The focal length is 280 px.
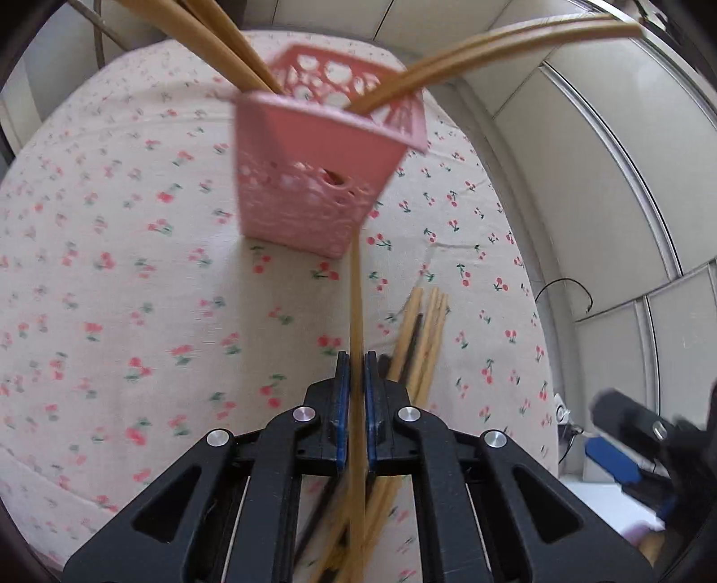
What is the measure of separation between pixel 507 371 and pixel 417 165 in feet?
0.649

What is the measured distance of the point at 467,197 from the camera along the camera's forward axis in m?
0.246

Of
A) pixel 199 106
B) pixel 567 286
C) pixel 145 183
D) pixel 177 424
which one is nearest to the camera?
pixel 177 424

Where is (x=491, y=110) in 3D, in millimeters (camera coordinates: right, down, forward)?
(484, -658, 763)

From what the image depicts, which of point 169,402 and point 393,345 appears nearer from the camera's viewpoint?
point 169,402

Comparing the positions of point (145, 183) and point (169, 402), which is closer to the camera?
point (169, 402)

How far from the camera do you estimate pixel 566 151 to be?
0.514m

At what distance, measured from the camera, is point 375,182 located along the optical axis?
4.25 inches

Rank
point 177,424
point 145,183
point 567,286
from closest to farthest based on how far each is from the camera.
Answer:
point 177,424 → point 145,183 → point 567,286

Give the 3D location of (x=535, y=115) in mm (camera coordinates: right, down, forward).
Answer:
(538, -538, 585)

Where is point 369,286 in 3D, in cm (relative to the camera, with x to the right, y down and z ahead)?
(0.7, -0.3, 17.7)

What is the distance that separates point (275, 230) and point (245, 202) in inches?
1.06

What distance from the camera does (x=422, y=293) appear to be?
7.40 inches

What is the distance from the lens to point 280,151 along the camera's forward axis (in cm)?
9.5

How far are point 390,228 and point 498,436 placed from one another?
16.3 cm

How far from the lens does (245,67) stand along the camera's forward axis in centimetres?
6.2

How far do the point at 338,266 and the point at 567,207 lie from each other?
70.0 centimetres

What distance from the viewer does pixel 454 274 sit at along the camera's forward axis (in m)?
0.204

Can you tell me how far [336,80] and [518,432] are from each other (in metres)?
0.278

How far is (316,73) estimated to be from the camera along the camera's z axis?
114 millimetres

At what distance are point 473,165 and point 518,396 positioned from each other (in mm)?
246

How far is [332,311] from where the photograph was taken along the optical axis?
16.3 cm

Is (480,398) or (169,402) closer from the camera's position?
(169,402)
